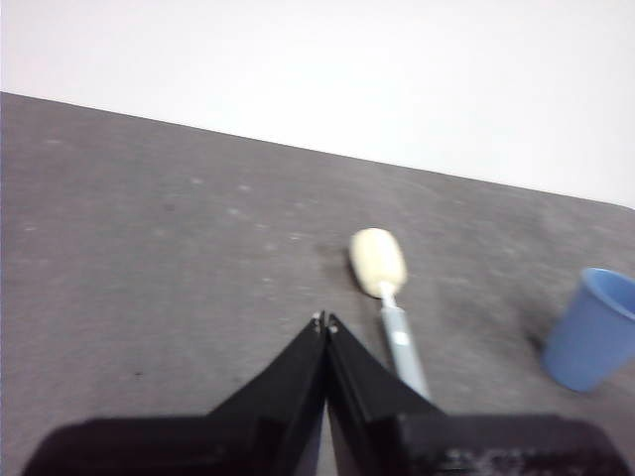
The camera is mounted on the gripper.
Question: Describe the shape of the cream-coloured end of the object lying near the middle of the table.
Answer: It is a rounded, elongated oval.

Question: Estimate the distance between the camera and the point at (x=69, y=313). Report lengths in millimeters.
Answer: Relative to the camera, the point at (x=69, y=313) sits at a depth of 362mm.

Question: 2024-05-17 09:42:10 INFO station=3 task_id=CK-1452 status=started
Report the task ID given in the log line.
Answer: The task ID is CK-1452.

Question: Estimate the camera's range to the point at (x=74, y=229). Report lengths in millimeters.
Answer: The estimated depth of the point at (x=74, y=229) from the camera is 452mm.

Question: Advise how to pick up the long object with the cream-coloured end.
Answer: Grip it by its slim handle.

Question: What's the camera depth reading for the cup brush located at (x=388, y=297)? Report lengths in millimeters.
Answer: From the lens, the cup brush located at (x=388, y=297) is about 463mm away.

Question: Which is nearer to us in this shot, the point at (x=394, y=394) or the point at (x=489, y=167)?
Answer: Of the point at (x=394, y=394) and the point at (x=489, y=167), the shallower in depth is the point at (x=394, y=394).

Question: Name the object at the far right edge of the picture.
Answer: It is a blue cup.

